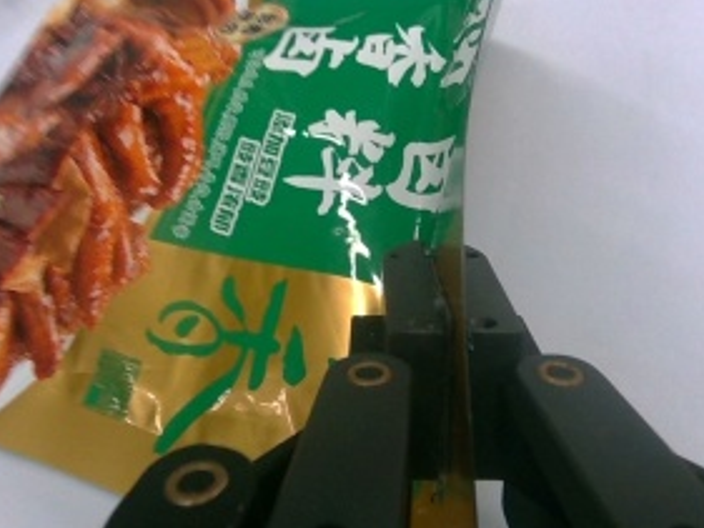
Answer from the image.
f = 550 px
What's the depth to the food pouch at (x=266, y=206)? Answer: 14.7 cm.
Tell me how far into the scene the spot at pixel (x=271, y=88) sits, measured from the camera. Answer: 16.2 cm.
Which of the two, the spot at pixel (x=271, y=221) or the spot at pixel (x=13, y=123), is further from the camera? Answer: The spot at pixel (x=13, y=123).
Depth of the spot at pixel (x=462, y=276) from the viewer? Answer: 8.6 cm.
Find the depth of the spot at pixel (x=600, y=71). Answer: 15.6 cm.
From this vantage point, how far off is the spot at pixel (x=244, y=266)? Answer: 14.3 cm.
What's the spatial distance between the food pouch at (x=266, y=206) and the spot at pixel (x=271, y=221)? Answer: 0.5 cm.
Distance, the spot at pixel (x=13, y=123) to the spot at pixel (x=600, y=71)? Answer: 18.7 cm.
